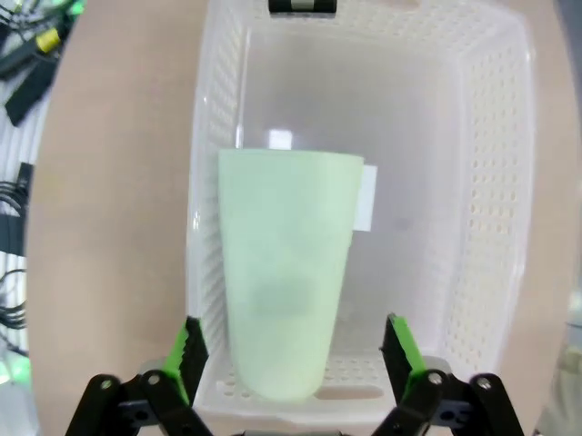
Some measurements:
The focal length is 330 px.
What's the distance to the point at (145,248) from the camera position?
10.2 in
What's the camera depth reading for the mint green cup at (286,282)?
6.6 in
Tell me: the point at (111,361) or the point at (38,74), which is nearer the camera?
The point at (111,361)
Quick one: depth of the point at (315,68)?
10.2 in
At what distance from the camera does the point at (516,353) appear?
10.6 in
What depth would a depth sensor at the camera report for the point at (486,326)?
8.3 in
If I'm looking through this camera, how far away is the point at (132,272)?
10.2 in
